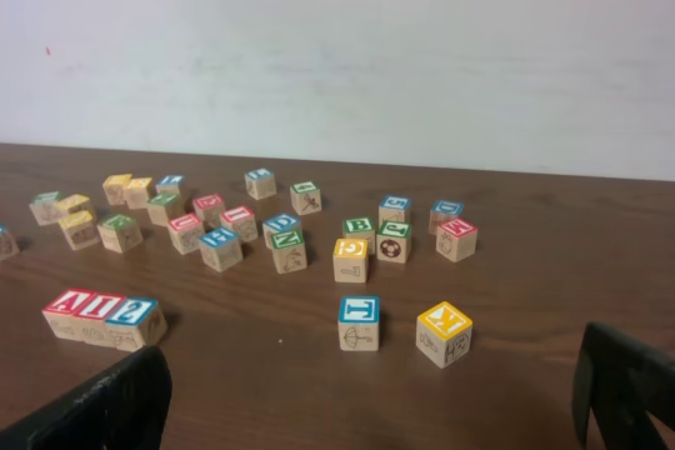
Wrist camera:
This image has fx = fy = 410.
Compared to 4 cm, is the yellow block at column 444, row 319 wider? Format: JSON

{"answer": false}

